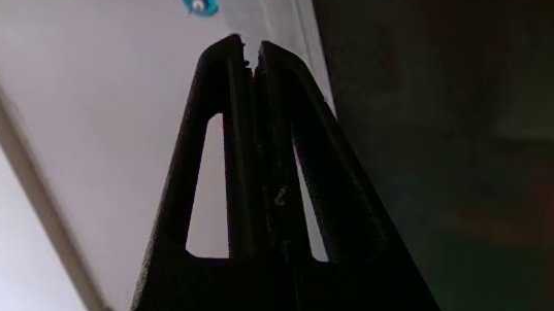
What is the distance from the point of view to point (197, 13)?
2.519 ft

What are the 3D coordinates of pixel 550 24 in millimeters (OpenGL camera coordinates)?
(143, 71, -369)

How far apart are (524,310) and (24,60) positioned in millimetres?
778

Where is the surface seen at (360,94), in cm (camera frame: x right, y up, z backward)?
(5.5, 4.2, -45.9)

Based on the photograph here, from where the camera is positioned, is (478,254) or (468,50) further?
(478,254)

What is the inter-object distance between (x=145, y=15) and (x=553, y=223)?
21.08 inches

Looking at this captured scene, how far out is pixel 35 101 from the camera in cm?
105.0

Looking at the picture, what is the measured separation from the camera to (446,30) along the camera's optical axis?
397 mm

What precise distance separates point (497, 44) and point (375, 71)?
0.260 ft

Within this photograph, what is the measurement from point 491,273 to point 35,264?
41.70 inches

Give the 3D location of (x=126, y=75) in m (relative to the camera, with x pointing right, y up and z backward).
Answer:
(-0.210, 0.111, -0.906)

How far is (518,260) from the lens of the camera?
1.648 feet

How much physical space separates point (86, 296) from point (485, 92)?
44.36 inches

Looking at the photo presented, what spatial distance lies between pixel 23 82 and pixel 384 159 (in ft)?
2.410

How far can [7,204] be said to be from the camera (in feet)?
4.083

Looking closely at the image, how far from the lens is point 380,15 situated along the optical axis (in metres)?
0.409

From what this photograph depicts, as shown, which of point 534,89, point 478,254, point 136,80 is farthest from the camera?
point 136,80

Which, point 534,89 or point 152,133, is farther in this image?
point 152,133

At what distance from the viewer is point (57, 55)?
3.117 ft

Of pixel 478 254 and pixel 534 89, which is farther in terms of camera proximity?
pixel 478 254

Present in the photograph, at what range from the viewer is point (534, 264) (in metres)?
0.498

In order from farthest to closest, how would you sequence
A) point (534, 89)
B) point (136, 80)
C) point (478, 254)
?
point (136, 80)
point (478, 254)
point (534, 89)

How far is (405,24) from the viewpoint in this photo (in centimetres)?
40.6
